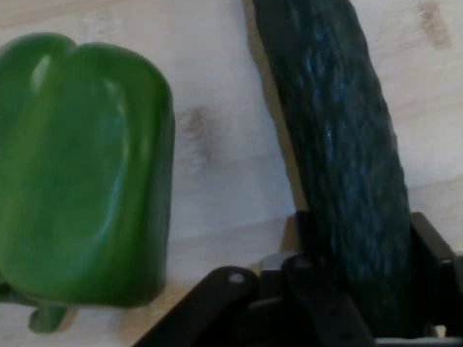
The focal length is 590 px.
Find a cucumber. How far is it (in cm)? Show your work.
Pixel: (338, 119)
Endpoints: (289, 131), (388, 110)
Span in pixels = √((388 - 289)² + (131 - 110)²) = 101 px
Actual span ≈ 2.8 cm
Distance from the camera = focal length × actual span / span in pixels = 590 × 2.8 / 101 = 16.4 cm
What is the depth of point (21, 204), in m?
0.15
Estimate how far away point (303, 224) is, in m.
0.17
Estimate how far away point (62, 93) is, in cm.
16.5
